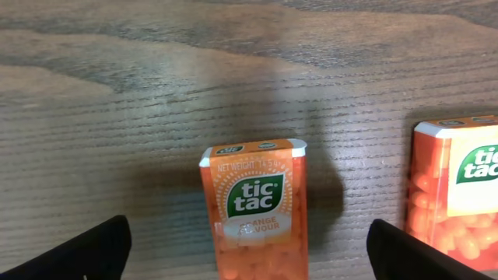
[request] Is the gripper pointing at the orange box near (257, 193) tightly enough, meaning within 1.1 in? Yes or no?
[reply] yes
